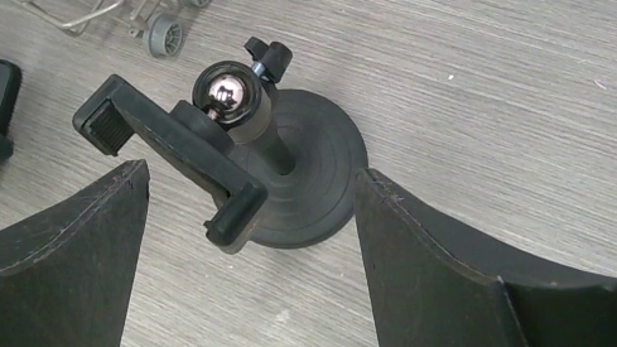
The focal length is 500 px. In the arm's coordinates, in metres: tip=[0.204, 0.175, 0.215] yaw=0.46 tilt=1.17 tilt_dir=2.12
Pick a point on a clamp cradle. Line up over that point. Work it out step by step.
Clamp cradle: pixel (240, 139)
Spot straight below the gripper: (257, 186)
Offset right in the image ≈ -0.013 m
Offset up in the image ≈ 0.023 m
Image right, in the arm's axes = (cos(yaw), sin(yaw)) = (cos(0.46), sin(0.46)) = (0.896, 0.444)
Image up, in the arm's axes = (-sin(yaw), cos(yaw)) = (-0.444, 0.896)
Move = offset right × image right + offset up × image up = -0.013 × (0.896, 0.444) + 0.023 × (-0.444, 0.896) = (-0.022, 0.015) m
Target = tip + move = (0.204, 0.175) + (-0.022, 0.015) = (0.182, 0.190) m
Length of the move = √((-0.022)² + 0.015²) = 0.027 m
Lined up already (within 0.02 m)? 0.027 ≥ 0.02, so no
